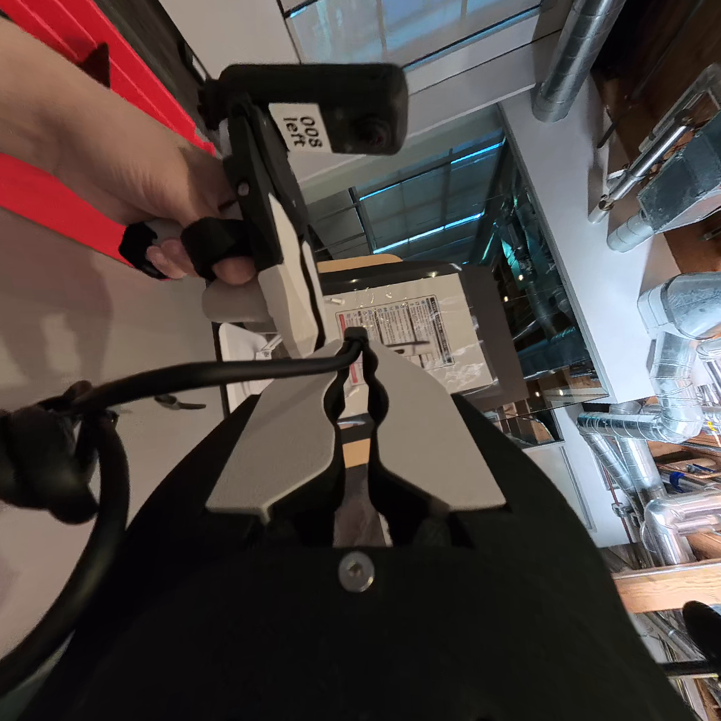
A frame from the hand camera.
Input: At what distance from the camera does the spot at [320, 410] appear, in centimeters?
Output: 8.9 cm
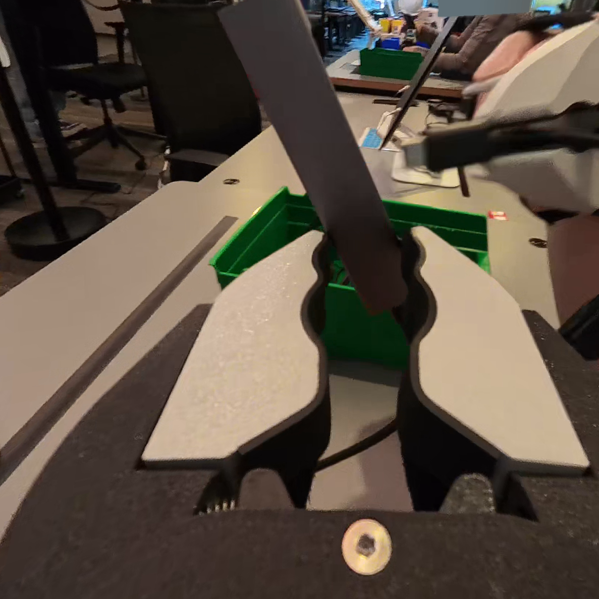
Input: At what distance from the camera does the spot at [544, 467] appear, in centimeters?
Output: 5.9 cm
